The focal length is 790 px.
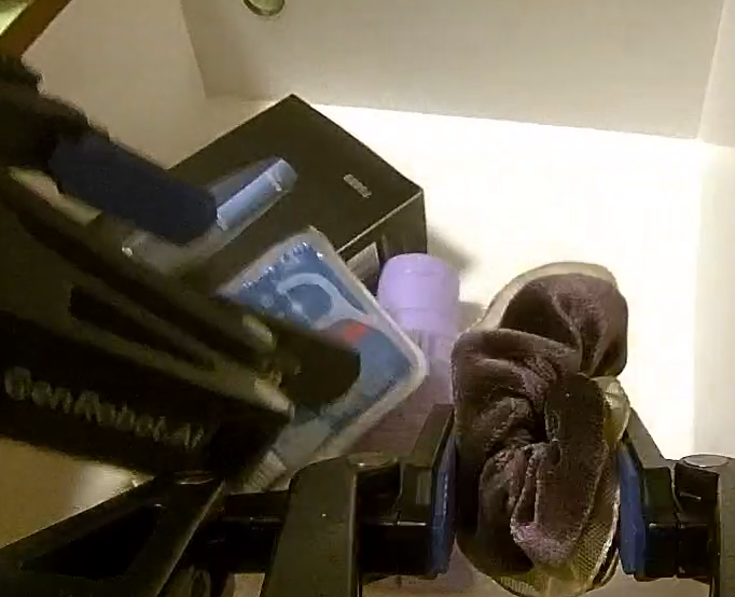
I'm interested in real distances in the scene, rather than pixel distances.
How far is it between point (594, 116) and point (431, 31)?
82 millimetres

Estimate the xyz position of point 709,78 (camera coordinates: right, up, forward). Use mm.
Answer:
(141, 92, 306)

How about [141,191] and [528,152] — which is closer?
[141,191]

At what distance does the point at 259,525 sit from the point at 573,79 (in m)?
0.284

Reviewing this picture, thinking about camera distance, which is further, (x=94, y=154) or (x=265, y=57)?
(x=265, y=57)

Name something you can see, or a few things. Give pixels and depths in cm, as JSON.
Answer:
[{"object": "black carton", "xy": [308, 176], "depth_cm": 29.0}, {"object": "dark brown fabric scrunchie", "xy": [541, 404], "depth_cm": 12.5}]

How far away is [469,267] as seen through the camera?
314 millimetres

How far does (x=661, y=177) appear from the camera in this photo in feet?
1.073

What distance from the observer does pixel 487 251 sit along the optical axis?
12.51 inches

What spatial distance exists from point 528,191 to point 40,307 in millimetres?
261

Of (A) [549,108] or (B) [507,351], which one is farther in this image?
(A) [549,108]

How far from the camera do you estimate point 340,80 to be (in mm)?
365

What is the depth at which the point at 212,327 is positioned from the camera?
139 mm

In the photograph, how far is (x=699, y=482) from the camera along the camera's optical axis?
0.309 ft

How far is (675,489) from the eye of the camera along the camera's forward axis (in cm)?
9.8

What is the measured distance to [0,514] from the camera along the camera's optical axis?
0.873ft

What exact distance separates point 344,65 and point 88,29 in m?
0.120

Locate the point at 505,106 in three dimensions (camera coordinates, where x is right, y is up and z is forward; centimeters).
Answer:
(6.1, 8.6, 35.0)
